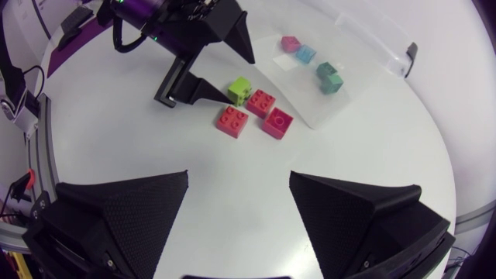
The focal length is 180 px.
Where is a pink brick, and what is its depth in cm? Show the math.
Pixel: (277, 121)
Opposite edges: (270, 134), (284, 112)
Apparent span = √((284 - 270)² + (134 - 112)²) = 26 px
Real span ≈ 3.7 cm
Depth = focal length · real span / apparent span = 180 · 3.7 / 26 = 25.6 cm
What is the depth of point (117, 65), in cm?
29.7
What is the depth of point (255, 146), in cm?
24.1
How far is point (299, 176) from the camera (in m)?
0.094
